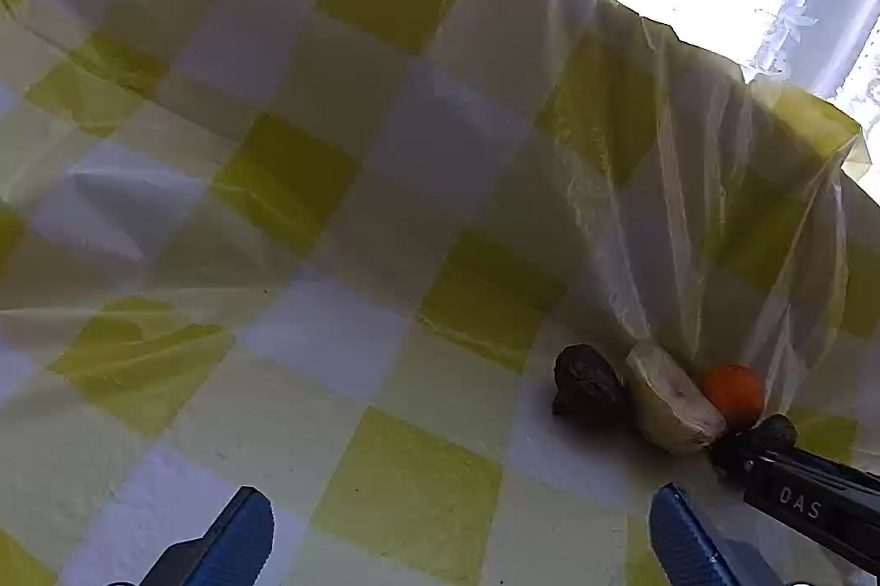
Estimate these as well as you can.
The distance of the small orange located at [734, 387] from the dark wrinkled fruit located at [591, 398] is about 90 millimetres.
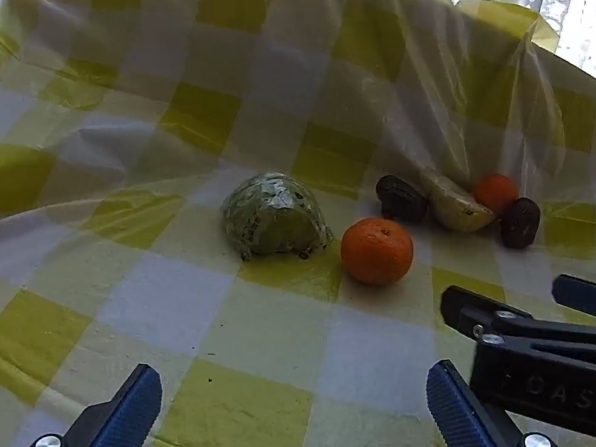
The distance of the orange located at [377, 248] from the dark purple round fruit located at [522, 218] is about 149 millimetres.
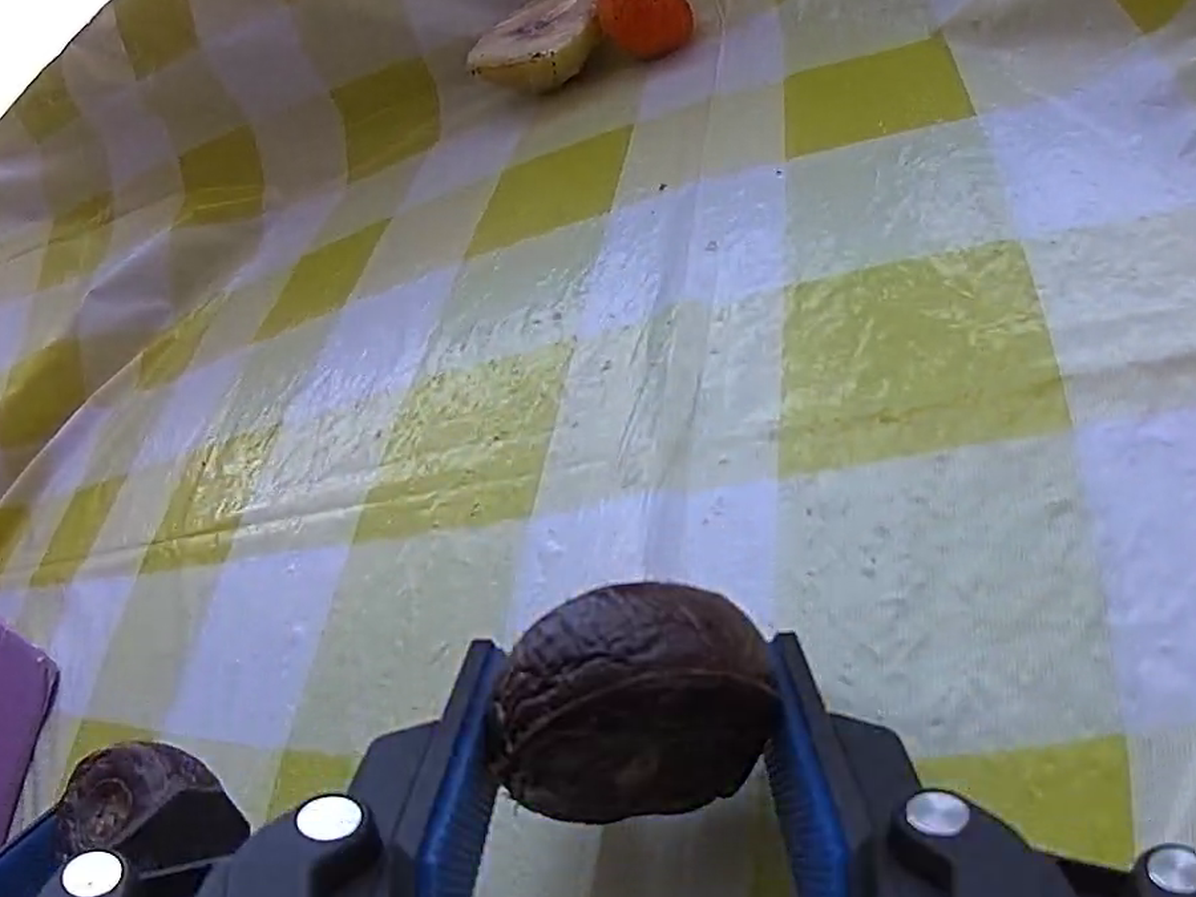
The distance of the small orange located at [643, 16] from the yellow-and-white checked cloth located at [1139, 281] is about 226 millimetres.
